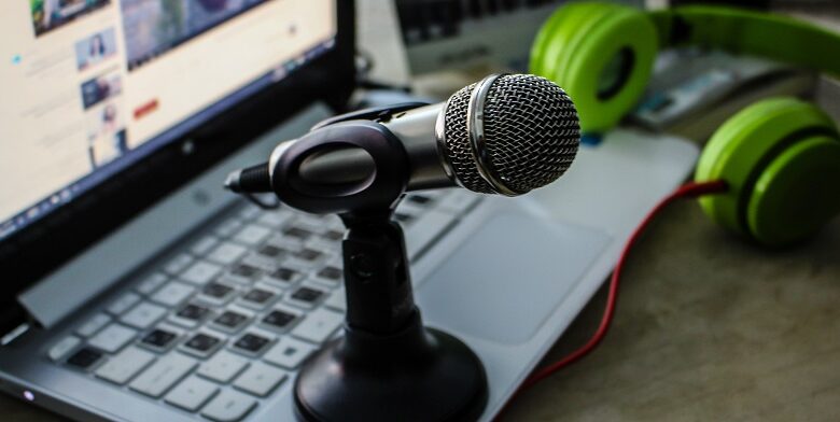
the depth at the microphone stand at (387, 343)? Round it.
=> 58 centimetres.
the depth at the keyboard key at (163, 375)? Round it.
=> 62 centimetres.
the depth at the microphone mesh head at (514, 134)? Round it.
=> 51 centimetres.
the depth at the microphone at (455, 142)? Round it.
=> 51 centimetres.
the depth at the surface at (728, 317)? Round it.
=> 65 centimetres.
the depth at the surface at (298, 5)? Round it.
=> 77 centimetres.
